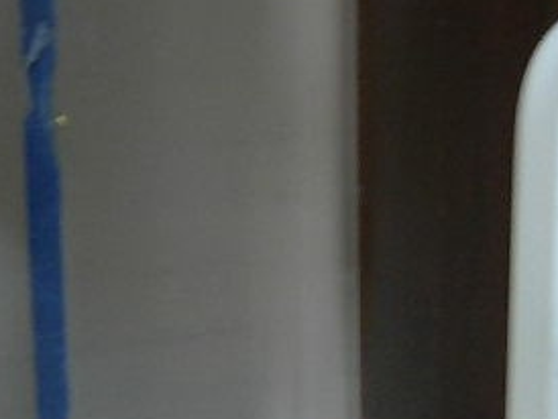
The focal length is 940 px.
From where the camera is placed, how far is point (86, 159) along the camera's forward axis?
281 millimetres

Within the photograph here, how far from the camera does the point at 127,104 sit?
28.2 cm

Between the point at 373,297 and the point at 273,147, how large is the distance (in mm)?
58

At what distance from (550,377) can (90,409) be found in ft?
0.565

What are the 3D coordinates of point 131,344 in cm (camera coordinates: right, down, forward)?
(-4.6, 4.3, 29.5)

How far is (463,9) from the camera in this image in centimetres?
24.1

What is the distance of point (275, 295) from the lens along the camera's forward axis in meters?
0.309

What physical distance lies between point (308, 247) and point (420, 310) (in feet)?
0.158

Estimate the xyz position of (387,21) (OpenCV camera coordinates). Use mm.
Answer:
(32, -56, 284)

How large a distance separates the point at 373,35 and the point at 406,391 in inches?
4.33

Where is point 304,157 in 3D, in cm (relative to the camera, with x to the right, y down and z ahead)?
(0.8, -1.7, 30.4)

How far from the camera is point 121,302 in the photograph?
0.957ft

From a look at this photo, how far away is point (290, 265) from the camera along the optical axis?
0.309 m

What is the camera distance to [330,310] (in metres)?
0.317

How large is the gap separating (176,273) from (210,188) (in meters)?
0.029

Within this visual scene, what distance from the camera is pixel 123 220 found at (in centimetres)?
28.8

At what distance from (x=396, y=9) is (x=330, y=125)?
0.045m

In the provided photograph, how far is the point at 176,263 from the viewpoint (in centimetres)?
29.6
